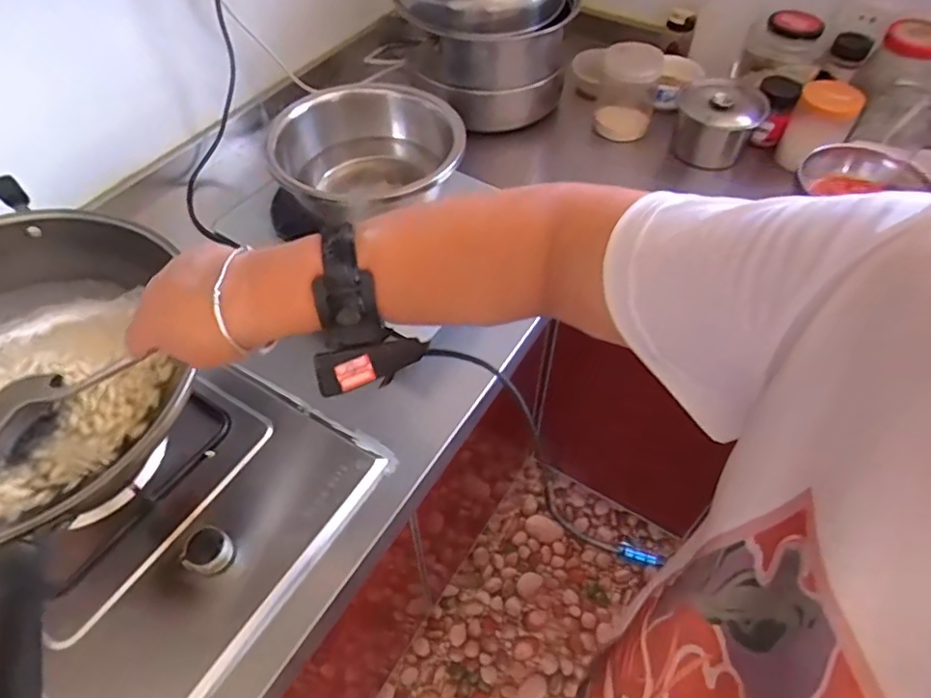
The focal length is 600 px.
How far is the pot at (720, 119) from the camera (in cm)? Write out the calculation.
Endpoints: (677, 113), (770, 113)
Real size ≈ 14.9 cm
Size in the image = 770 − 677 = 93 px
Depth = focal length × real size ÷ size in the image = 600 × 14.9 ÷ 93 = 96.1 cm
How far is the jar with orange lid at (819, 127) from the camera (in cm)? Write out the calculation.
Endpoints: (840, 80), (794, 172)
Real size ≈ 16.0 cm
Size in the image = √((840 − 794)² + (172 − 80)²) = 103 px
Depth = focal length × real size ÷ size in the image = 600 × 16.0 ÷ 103 = 93.2 cm
